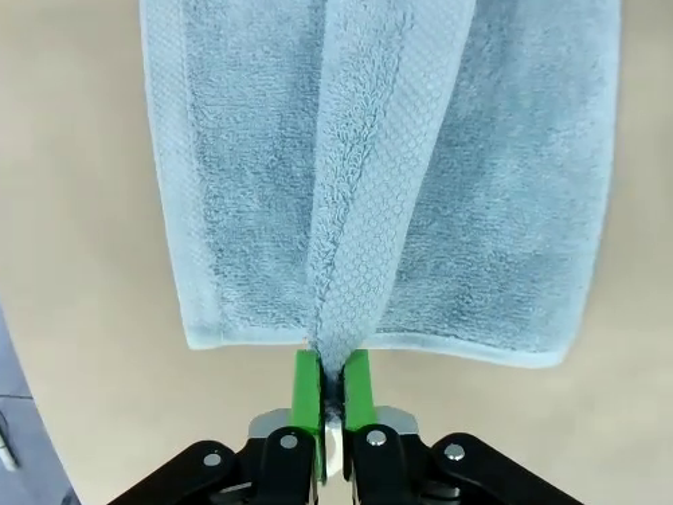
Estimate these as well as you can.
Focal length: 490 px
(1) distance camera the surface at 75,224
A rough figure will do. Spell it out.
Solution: Twenty centimetres
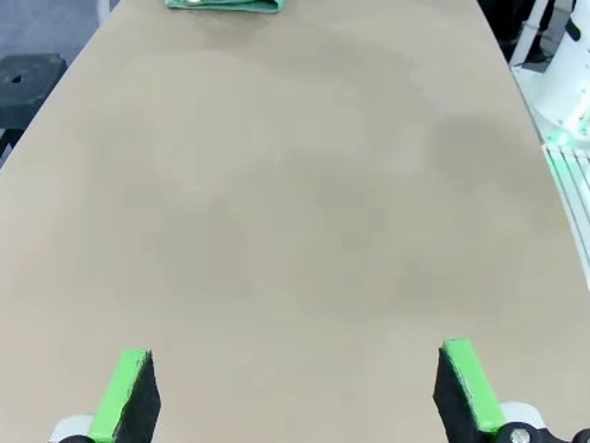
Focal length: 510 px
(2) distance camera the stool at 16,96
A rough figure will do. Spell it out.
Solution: One hundred twenty-eight centimetres
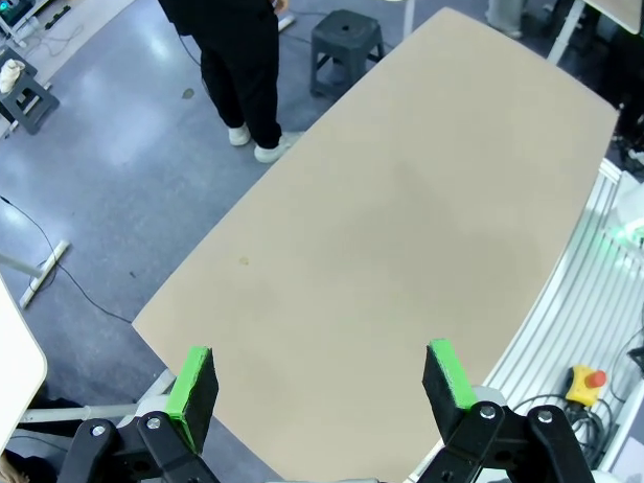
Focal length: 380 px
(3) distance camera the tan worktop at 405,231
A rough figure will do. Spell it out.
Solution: Seventy-two centimetres
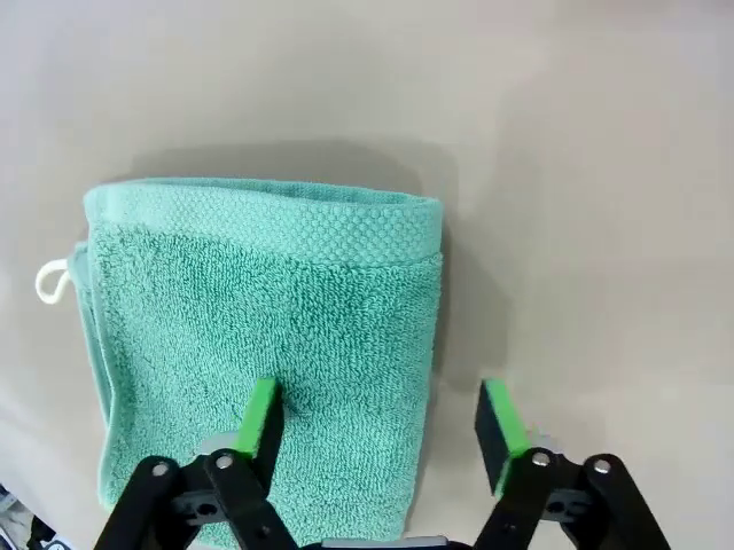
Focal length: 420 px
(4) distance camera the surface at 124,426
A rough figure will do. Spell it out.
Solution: Seventeen centimetres
